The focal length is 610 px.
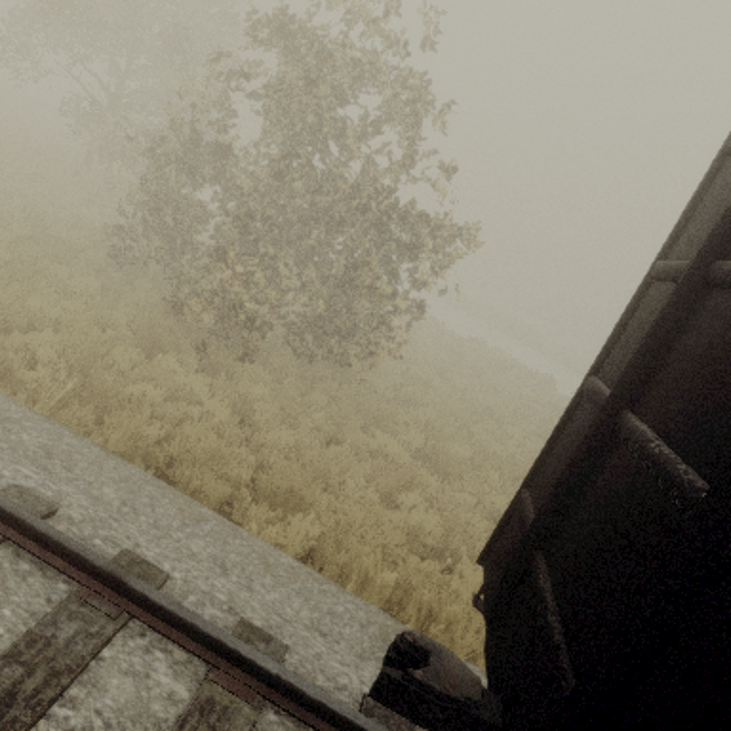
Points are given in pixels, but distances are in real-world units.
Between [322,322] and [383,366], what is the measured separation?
2909 millimetres

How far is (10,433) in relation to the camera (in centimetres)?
555

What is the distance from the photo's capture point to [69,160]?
23.4 meters

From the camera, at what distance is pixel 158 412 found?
7671 millimetres

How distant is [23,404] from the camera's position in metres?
6.29

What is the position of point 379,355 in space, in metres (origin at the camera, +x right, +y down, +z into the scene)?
(0.24, -0.21, 12.33)

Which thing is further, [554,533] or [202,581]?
[202,581]

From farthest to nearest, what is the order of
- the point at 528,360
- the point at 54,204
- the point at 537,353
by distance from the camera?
the point at 537,353, the point at 528,360, the point at 54,204

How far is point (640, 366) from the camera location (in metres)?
3.33

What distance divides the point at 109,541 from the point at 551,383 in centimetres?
2512

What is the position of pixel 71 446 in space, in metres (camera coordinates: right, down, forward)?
(-2.93, 0.80, 5.84)

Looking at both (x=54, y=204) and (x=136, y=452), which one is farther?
(x=54, y=204)

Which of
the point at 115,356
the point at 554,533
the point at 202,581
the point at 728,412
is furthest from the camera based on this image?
the point at 115,356

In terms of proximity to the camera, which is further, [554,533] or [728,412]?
[554,533]

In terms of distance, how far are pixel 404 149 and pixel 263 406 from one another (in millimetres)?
6221

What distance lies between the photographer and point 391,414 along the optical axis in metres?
13.1

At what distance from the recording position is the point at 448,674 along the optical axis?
2986 millimetres

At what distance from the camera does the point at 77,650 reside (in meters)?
3.59

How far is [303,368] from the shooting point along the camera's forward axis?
12.8 metres

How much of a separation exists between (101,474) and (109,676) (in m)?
2.41

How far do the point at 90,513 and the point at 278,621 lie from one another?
5.82 feet
